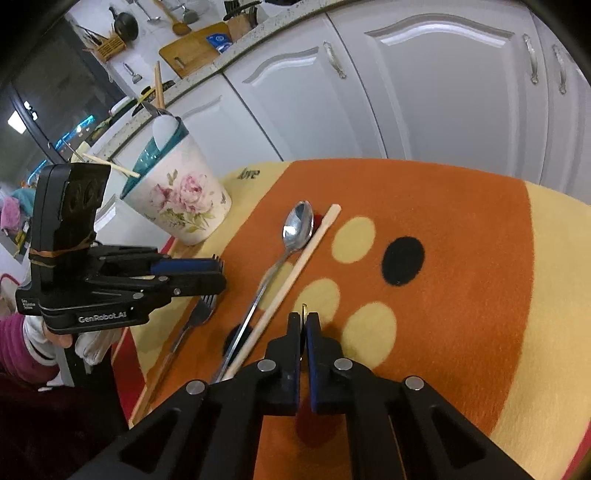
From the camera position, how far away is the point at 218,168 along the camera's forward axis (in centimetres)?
69.2

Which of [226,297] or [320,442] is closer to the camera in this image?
[320,442]

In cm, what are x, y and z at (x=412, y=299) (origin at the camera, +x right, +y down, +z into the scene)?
(6.5, 2.1, 11.6)

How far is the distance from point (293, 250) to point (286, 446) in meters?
0.139

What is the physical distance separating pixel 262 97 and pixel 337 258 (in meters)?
0.712

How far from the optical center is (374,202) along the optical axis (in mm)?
170

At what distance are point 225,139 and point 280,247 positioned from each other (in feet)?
2.202

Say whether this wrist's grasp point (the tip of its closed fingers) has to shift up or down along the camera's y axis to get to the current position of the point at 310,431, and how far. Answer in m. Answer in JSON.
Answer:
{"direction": "down", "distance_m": 0.055}

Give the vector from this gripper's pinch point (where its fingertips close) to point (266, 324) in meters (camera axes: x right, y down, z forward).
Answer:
(-0.022, 0.006, 0.022)

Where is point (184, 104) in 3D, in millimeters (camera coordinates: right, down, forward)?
(-350, -492, 519)

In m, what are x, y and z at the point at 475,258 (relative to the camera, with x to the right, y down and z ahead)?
(0.108, -0.002, 0.107)

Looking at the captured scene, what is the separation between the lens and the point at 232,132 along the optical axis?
0.678 metres

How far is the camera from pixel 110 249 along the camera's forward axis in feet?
0.509

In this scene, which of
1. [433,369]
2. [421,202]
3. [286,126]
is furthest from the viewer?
[286,126]

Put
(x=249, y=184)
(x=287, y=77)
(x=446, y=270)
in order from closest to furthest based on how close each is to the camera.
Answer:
(x=446, y=270) < (x=249, y=184) < (x=287, y=77)

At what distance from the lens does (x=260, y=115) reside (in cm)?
68.4

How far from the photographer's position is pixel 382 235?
5.92 inches

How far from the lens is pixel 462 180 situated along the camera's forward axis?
138 millimetres

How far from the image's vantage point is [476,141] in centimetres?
34.2

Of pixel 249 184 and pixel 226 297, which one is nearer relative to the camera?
pixel 226 297

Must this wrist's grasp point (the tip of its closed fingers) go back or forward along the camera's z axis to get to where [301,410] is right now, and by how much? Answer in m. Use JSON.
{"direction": "back", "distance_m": 0.021}

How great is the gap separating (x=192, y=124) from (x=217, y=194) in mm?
522

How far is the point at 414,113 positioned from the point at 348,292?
50.7cm

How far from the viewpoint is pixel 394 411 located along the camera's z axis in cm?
6.3

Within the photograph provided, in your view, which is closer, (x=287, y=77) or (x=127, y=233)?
(x=287, y=77)

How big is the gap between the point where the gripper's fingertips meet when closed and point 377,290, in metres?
0.051

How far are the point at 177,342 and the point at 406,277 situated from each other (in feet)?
0.656
